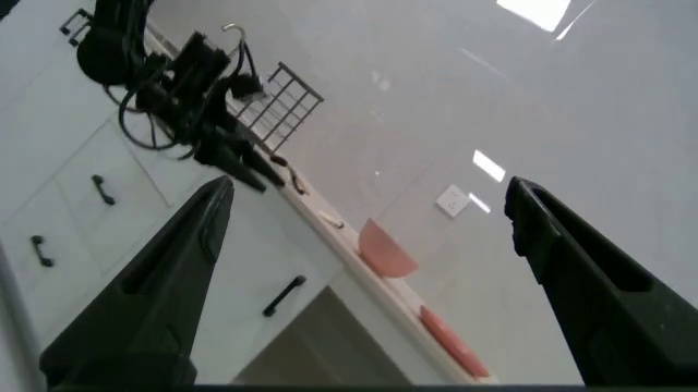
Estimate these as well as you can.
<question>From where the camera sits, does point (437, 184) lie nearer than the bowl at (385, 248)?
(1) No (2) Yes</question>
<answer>1</answer>
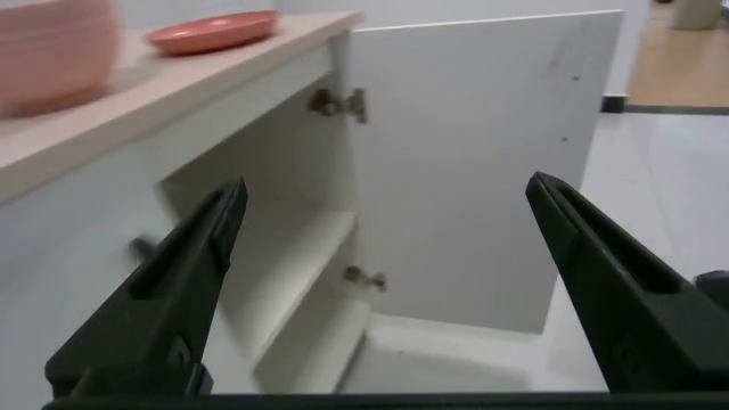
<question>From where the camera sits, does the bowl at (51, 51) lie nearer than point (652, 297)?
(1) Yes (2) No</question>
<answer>2</answer>
